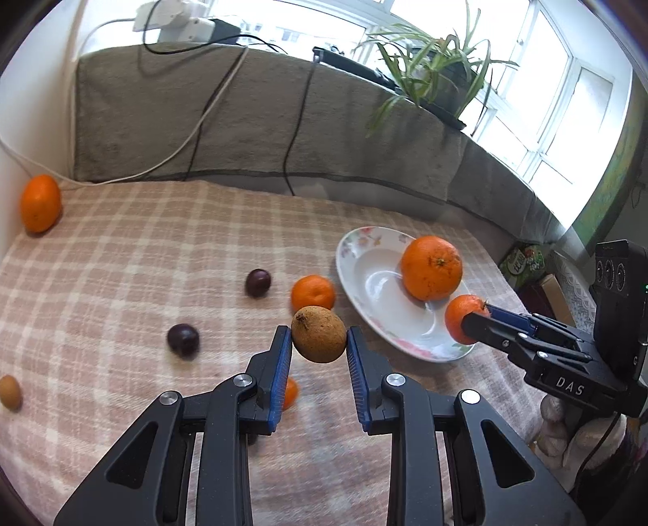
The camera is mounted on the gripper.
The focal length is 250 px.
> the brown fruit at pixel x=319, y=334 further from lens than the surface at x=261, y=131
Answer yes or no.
No
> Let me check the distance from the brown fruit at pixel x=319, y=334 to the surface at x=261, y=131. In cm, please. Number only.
29.1
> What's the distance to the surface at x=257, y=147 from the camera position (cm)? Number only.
30.6
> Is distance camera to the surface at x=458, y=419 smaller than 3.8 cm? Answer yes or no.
No
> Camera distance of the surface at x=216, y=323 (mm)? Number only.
178
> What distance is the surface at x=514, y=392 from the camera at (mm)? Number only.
207
